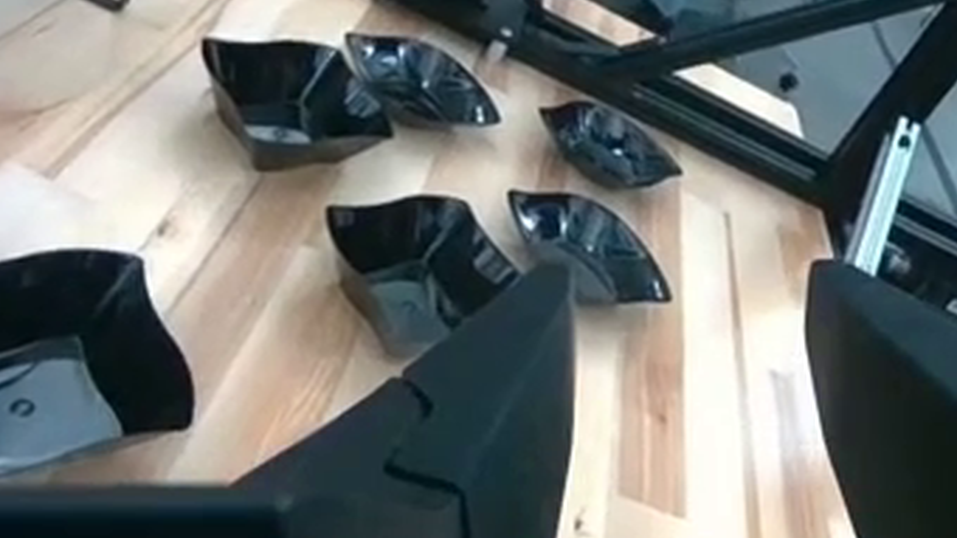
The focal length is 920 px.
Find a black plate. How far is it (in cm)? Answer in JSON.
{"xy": [23, 350], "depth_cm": 33.4}
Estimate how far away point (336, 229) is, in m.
0.428
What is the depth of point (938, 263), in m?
0.796
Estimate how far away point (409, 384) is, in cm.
7.3
